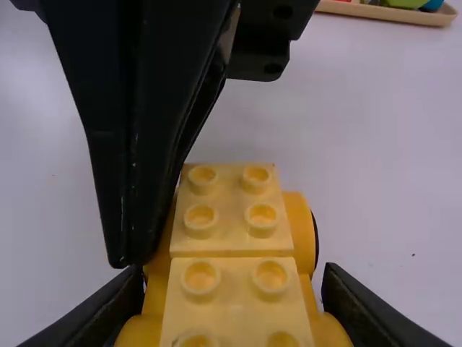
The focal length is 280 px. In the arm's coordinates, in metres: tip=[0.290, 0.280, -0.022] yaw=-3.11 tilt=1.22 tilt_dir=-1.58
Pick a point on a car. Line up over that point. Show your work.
Car: at (235, 239)
Where the gripper would land: (233, 280)
Gap right in the picture ≈ -0.002 m
Gap up in the picture ≈ -0.001 m
Picture right, in the arm's axes = (cos(yaw), sin(yaw)) = (cos(-3.11), sin(-3.11)) = (-1.000, -0.032)
Picture up, in the arm's axes = (-sin(yaw), cos(yaw)) = (0.032, -1.000)
Move = gap right · picture right + gap up · picture up = -0.002 · (-1.000, -0.032) + (-0.001) · (0.032, -1.000) = (0.002, 0.001) m
New position = tip + move = (0.290, 0.280) + (0.002, 0.001) = (0.292, 0.281) m
Length of the move = √(0.002² + 0.001²) = 0.002 m
Lined up before moving (within 0.02 m)? 0.002 < 0.02, so yes
